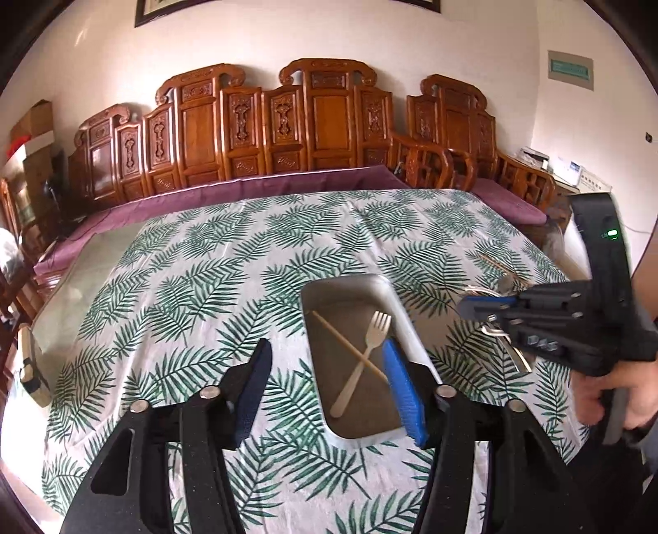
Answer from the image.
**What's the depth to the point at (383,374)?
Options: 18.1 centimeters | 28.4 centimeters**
28.4 centimeters

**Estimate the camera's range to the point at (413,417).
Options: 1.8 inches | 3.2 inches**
3.2 inches

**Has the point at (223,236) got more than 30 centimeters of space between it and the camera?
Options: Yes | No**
Yes

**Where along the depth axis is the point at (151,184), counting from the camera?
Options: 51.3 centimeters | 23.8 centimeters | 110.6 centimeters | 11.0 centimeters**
110.6 centimeters

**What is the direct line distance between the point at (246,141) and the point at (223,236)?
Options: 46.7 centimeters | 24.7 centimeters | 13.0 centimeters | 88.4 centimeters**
88.4 centimeters

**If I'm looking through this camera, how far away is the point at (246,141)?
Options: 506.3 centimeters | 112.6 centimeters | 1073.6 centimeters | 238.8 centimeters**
112.6 centimeters

